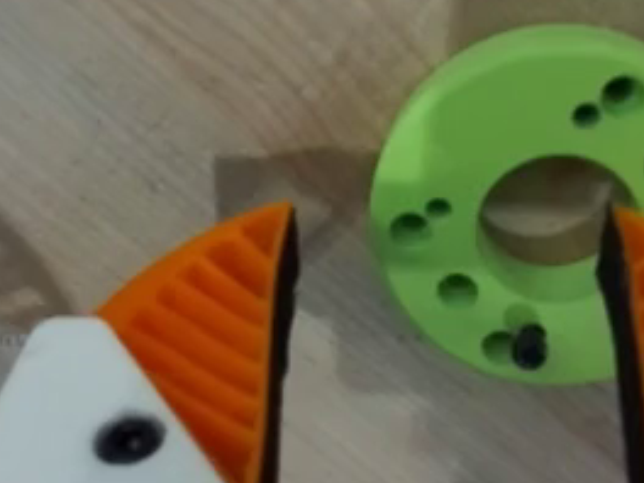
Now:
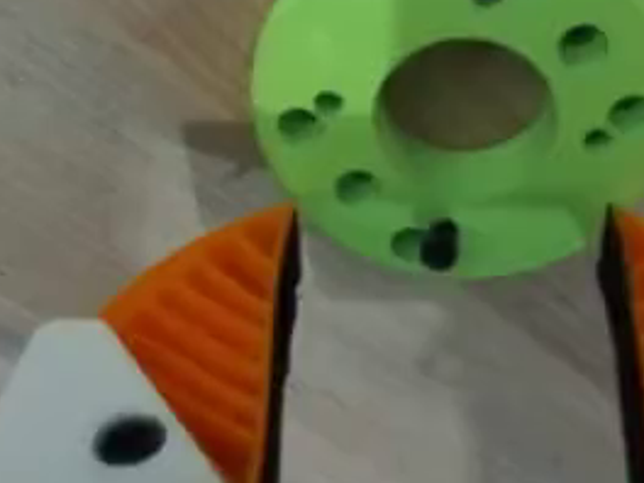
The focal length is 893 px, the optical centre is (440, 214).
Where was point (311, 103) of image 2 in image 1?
[422, 209]
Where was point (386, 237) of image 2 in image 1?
[479, 339]
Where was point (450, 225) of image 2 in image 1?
[538, 328]
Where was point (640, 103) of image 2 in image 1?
out of view
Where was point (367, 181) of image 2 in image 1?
[466, 286]
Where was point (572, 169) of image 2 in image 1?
out of view
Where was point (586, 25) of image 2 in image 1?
out of view
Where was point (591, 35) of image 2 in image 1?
out of view
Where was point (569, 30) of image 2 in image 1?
out of view
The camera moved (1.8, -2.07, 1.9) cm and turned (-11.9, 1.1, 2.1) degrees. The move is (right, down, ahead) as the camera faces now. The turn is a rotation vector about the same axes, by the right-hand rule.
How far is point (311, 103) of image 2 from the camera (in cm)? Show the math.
Match in image 1: (422, 209)
Lens distortion: small
With the camera's turn undone = (422, 209) rotated by (11.9, -1.1, -2.1) degrees = (401, 22)
Shift in x = 401 - 311 = 90 px
Pixels from centre = 401 - 440 = -39 px
Depth = (focal length · move right - pixels from centre · move ahead) / shift = (893 · 1.8 - (-39) · 1.9) / 90 = (1607.4 - (-74.1)) / 90 = 1681.5 / 90 = 18.7 cm
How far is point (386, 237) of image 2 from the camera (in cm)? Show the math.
Match in image 1: (479, 339)
Lens distortion: small
With the camera's turn undone = (479, 339) rotated by (11.9, -1.1, -2.1) degrees = (463, 151)
Shift in y = 151 - 237 = -86 px
Pixels from centre = 151 - 214 = -63 px
Depth = (focal length · move down - pixels from centre · move ahead) / shift = (893 · (-2.07) - (-63) · 1.9) / (-86) = (-1848.51 - (-119.7)) / (-86) = -1728.81 / (-86) = 20.1 cm
